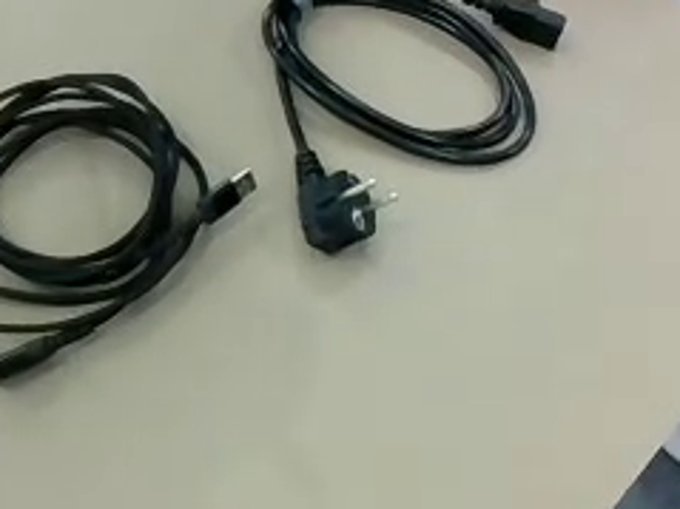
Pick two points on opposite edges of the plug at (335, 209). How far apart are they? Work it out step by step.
True span ≈ 4.2 cm
Edge pixels: (300, 192), (374, 229)
Span in pixels = √((374 - 300)² + (229 - 192)²) = 83 px
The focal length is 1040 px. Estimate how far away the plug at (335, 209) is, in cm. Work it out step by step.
Depth = focal length · true span / span in pixels = 1040 · 4.2 / 83 = 52.6 cm
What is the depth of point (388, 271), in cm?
51.8
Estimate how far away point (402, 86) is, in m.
0.575
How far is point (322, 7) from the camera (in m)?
0.606
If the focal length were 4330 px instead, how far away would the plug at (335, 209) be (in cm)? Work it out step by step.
Depth = focal length · true span / span in pixels = 4330 · 4.2 / 83 = 219.1 cm
